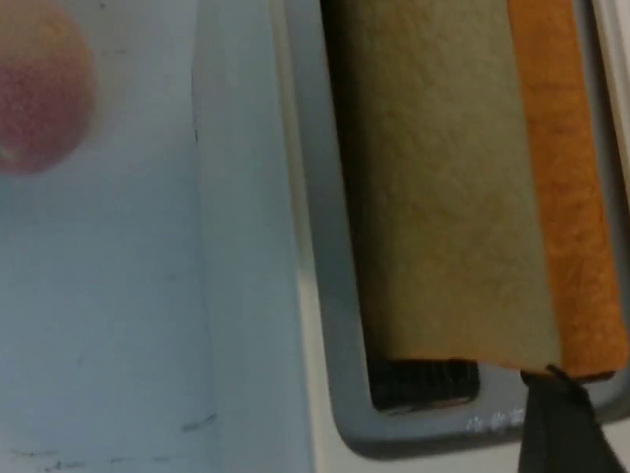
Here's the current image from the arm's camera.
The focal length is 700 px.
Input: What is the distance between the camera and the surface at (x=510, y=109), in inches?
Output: 5.7
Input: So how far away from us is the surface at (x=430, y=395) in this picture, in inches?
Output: 7.0
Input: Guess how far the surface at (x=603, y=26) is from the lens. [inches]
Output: 8.0
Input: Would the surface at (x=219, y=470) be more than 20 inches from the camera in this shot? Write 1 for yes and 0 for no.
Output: 0
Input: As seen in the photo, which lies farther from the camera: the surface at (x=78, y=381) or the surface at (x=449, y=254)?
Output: surface at (x=78, y=381)
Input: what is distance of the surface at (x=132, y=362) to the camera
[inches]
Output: 12.8
